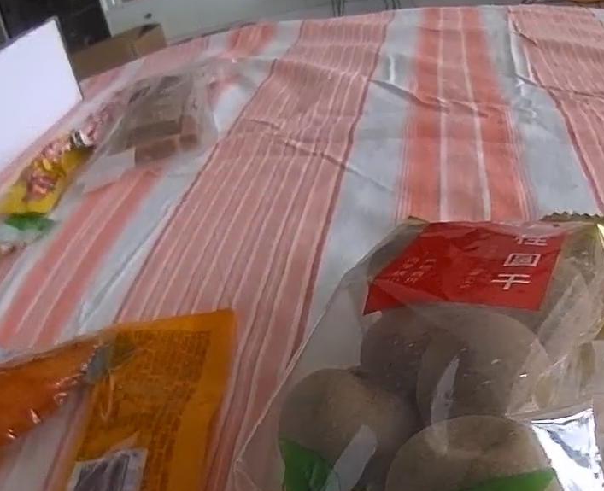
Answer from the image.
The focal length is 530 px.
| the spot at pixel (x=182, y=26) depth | 280.0 centimeters |
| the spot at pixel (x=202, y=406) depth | 15.7 centimeters |
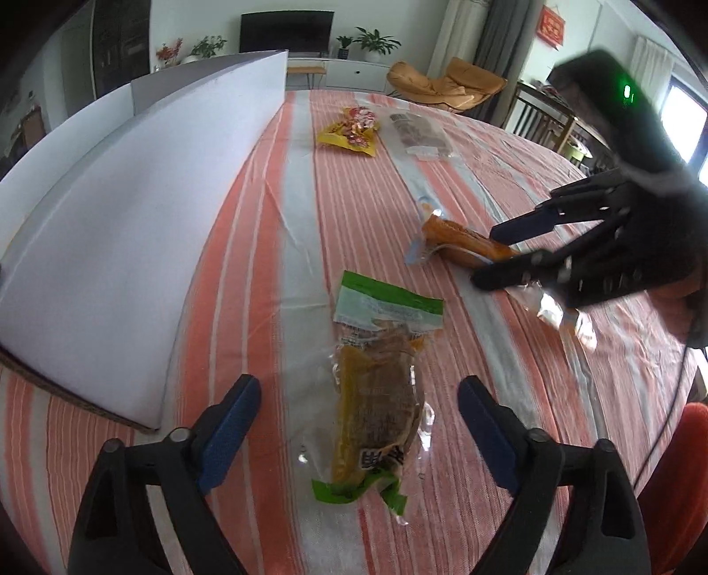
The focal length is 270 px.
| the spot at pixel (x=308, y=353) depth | 13.1 centimeters |
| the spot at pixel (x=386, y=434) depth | 9.5 centimeters |
